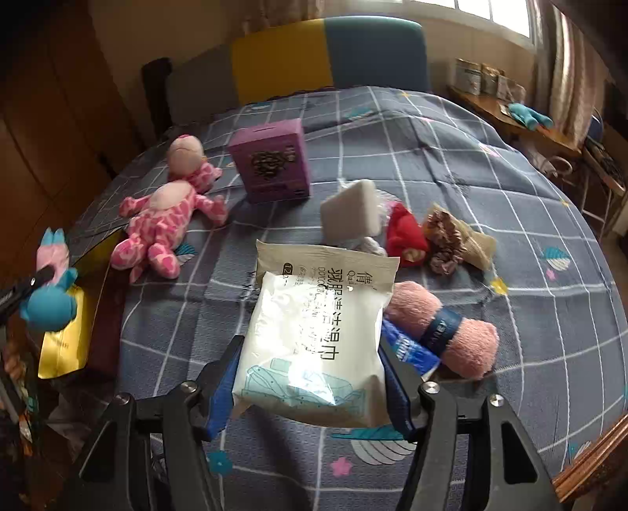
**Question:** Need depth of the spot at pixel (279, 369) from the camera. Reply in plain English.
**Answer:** That's 9.1 centimeters.

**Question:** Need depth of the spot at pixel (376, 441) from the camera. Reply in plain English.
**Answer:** That's 16.9 centimeters.

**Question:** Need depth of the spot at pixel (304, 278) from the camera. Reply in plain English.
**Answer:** That's 12.1 centimeters.

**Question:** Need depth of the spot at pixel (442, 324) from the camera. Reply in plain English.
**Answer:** That's 18.9 centimeters.

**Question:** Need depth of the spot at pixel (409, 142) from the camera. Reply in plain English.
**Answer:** That's 40.4 centimeters.

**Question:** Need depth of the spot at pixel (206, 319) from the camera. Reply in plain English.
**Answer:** That's 25.9 centimeters.

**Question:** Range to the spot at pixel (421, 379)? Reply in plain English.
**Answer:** It's roughly 7.7 centimeters from the lens.

